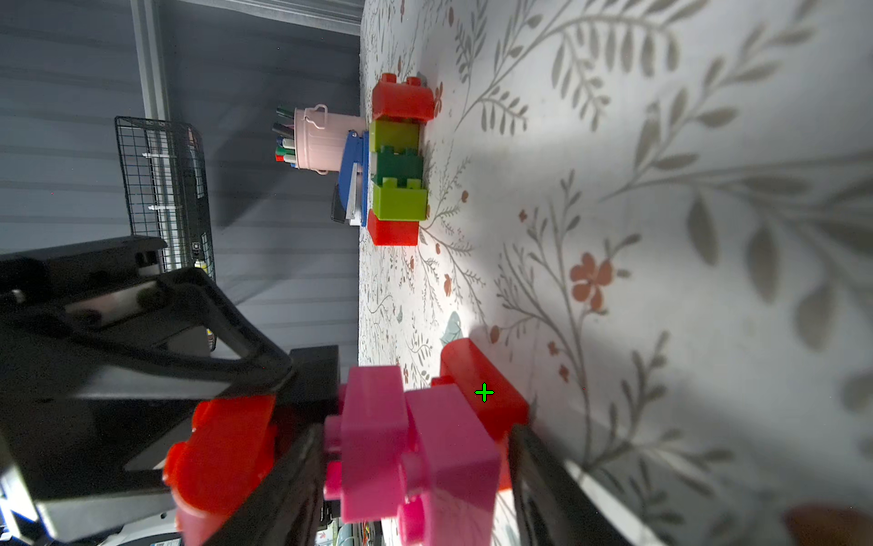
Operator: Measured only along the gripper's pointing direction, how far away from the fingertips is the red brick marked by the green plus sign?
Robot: Roughly 1.4 cm
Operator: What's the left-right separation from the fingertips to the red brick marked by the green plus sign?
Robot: 2.0 cm right
